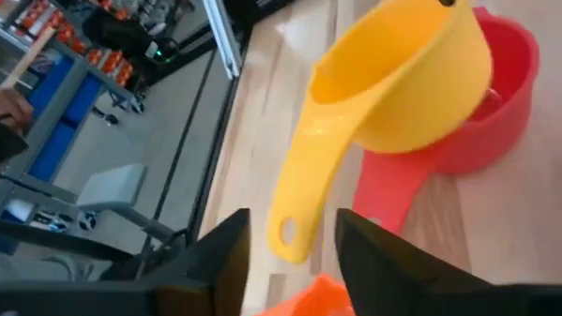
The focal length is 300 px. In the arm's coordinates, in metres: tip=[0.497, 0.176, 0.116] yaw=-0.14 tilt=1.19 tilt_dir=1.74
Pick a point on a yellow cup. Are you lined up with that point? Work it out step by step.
Yellow cup: pixel (398, 85)
Where the gripper would land if lowered straight down: (307, 231)
Gap right in the image ~ 0.050 m
Gap up in the image ~ 0.042 m
Image right, in the arm's axes = (cos(yaw), sin(yaw)) = (cos(-0.14), sin(-0.14)) = (0.990, -0.140)
Image up, in the arm's axes = (-sin(yaw), cos(yaw)) = (0.140, 0.990)
Move = gap right * image right + gap up * image up = 0.050 * (0.990, -0.140) + 0.042 * (0.140, 0.990) = (0.055, 0.035) m
New position = tip + move = (0.497, 0.176) + (0.055, 0.035) = (0.552, 0.211) m
Distance to move = sqrt(0.055**2 + 0.035**2) = 0.065 m
Lined up (within 0.02 m)? 0.065 >= 0.02, so no
